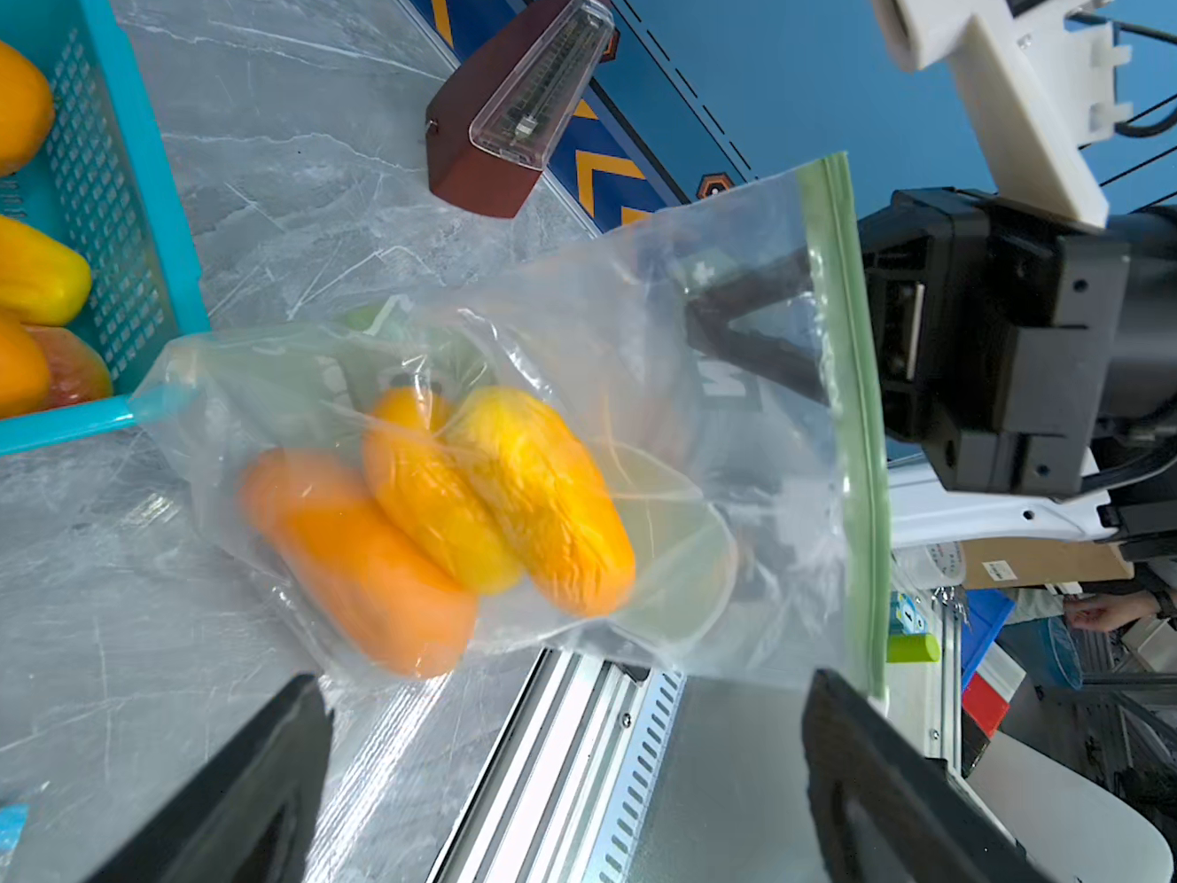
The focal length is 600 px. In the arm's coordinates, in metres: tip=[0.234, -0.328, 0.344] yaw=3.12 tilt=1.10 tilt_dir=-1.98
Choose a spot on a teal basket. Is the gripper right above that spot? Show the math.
Teal basket: pixel (52, 16)
Going straight down, the gripper lands at: (214, 714)
Error right in the image ≈ -0.174 m
Error up in the image ≈ 0.314 m
Image right, in the arm's axes = (cos(yaw), sin(yaw)) = (cos(3.12), sin(3.12)) = (-1.000, 0.022)
Image up, in the arm's axes = (-sin(yaw), cos(yaw)) = (-0.022, -1.000)
Move = error right × image right + error up × image up = -0.174 × (-1.000, 0.022) + 0.314 × (-0.022, -1.000) = (0.167, -0.318) m
New position = tip + move = (0.234, -0.328) + (0.167, -0.318) = (0.401, -0.646) m
Distance to move = √(0.167² + (-0.318)²) = 0.359 m
Lined up (within 0.02 m)? 0.359 ≥ 0.02, so no
